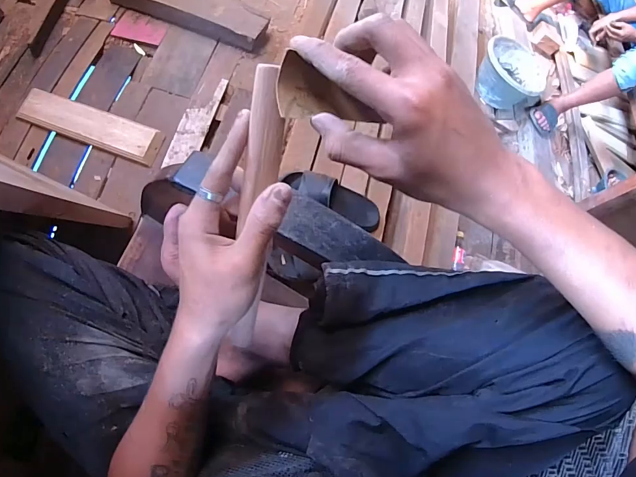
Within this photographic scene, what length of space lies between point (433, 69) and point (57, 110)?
108.5cm

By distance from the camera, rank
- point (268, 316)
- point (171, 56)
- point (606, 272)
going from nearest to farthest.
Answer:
point (606, 272) < point (268, 316) < point (171, 56)

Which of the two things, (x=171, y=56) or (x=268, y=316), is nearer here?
(x=268, y=316)

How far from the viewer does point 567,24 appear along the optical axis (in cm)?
169.8

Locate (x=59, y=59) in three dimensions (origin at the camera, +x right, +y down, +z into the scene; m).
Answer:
(-0.810, -0.549, 0.967)

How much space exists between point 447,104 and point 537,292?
0.208 m

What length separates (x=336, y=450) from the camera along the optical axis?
0.337m

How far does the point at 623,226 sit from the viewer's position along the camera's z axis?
3.988 feet

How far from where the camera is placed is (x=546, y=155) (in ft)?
4.334

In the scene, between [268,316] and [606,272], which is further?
[268,316]

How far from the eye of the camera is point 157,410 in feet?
0.981

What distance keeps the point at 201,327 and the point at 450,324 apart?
0.716 ft

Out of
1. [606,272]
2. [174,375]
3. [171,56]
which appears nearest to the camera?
[606,272]

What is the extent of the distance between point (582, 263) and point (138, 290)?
482mm

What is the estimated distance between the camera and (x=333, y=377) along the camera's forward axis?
0.410m

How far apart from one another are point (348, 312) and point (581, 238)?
22.5 centimetres

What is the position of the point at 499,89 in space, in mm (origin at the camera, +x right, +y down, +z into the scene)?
(691, -561, 1335)

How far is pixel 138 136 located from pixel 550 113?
144.8 centimetres

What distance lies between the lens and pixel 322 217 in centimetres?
41.7

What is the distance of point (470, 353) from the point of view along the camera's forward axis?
0.325 metres

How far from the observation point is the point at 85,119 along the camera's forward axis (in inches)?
36.60

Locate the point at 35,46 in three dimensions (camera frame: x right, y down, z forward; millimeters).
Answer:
(-887, -589, 912)
